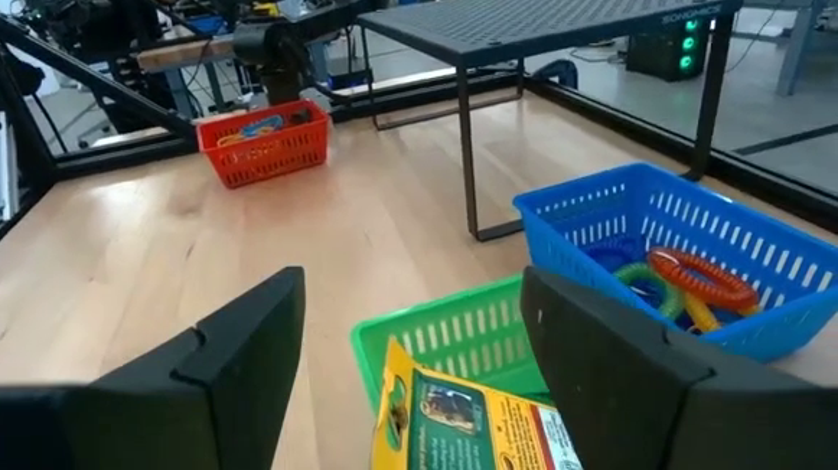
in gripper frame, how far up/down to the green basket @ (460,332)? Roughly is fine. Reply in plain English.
The up/down move of the end effector in its own frame that lines it up with the green basket @ (460,332) is 0.10 m down.
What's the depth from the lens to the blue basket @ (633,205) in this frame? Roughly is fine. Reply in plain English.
0.35 m or so.
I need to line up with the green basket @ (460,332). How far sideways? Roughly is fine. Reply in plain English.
It's 0.04 m right.
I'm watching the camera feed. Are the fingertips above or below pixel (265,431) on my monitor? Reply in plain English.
In the frame, the fingertips are above pixel (265,431).
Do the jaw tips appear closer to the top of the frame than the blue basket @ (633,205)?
No.
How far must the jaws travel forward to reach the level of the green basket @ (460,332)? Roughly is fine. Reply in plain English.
Close to 0.12 m.
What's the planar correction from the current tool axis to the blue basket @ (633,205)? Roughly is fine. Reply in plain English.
The in-plane displacement from the gripper axis to the blue basket @ (633,205) amounts to 0.18 m right and 0.07 m down.
